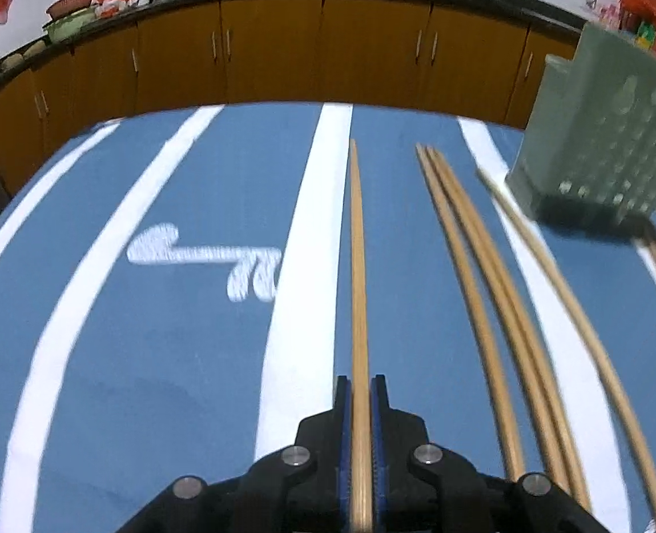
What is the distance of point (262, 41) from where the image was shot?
109.5cm

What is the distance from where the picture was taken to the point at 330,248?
0.18 m

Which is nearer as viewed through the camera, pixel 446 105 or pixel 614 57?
pixel 614 57

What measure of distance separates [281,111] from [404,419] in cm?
29.9

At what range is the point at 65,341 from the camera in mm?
140

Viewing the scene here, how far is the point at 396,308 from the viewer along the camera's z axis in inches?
6.15

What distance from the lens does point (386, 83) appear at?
3.928ft

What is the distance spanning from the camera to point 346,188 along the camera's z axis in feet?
0.72

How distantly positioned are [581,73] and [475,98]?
1.27m

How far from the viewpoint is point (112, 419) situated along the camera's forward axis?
116 millimetres

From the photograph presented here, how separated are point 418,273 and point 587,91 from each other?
0.472ft

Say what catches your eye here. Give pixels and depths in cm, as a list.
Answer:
- holder (611, 129): 14.6 cm
- long wooden chopstick (358, 295): 15.4 cm
- blue striped tablecloth (134, 340): 14.3 cm

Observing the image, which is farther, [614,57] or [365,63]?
[365,63]

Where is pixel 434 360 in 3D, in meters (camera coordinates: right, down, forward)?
(0.044, 0.039, 0.138)

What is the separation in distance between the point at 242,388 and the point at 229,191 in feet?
0.45

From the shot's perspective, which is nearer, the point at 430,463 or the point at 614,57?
the point at 430,463

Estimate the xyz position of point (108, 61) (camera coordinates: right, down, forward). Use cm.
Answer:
(-96.5, -90.4, 109.9)

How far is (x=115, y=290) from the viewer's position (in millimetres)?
163
